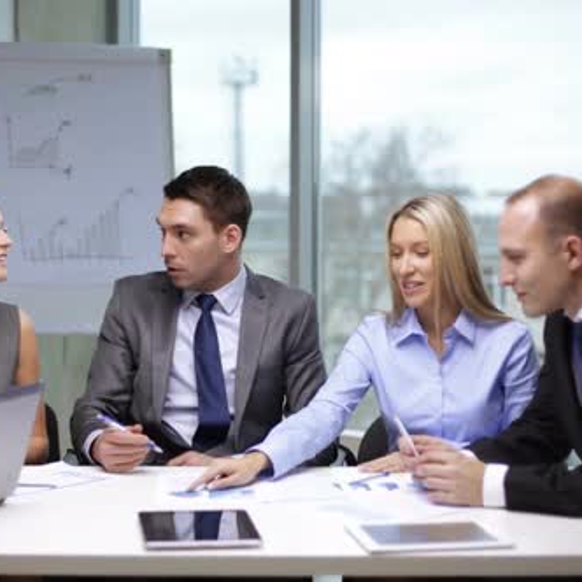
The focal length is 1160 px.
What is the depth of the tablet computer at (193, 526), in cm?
218.8
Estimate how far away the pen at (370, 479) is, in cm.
271.1
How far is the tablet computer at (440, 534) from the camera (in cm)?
214.8
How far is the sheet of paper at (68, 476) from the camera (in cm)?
272.9
